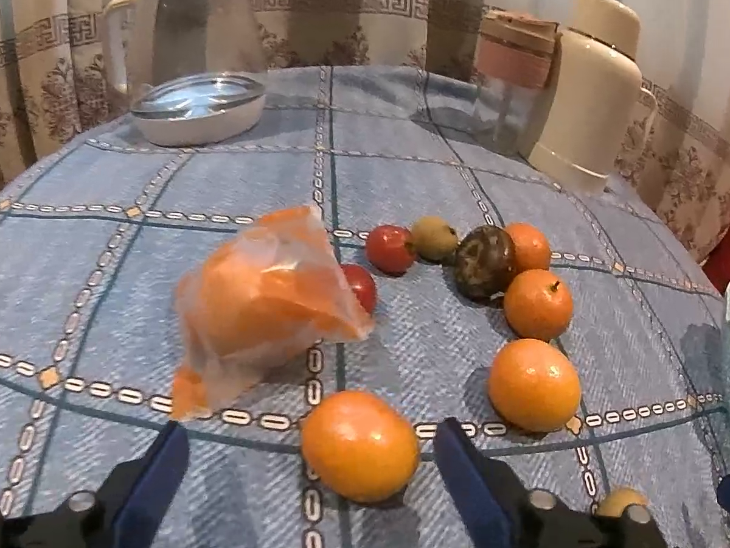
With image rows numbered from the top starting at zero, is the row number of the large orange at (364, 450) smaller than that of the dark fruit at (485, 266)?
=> No
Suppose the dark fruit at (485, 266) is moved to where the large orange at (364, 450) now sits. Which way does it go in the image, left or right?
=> Left
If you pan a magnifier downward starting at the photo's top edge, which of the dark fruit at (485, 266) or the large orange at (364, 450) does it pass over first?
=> The dark fruit
